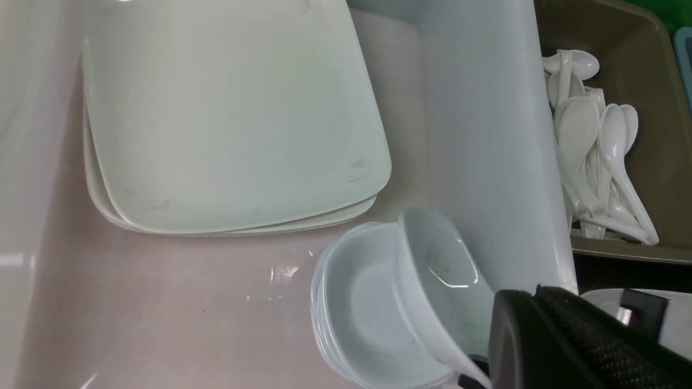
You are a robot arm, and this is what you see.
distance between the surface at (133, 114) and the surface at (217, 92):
7.2 cm.
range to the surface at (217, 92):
43.4 cm.
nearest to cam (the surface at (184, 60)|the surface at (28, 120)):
The surface at (28, 120).
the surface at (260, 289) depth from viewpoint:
41.4 cm.
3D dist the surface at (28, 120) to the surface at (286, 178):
19.4 cm.
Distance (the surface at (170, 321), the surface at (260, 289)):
7.4 cm.
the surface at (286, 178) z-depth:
42.4 cm.
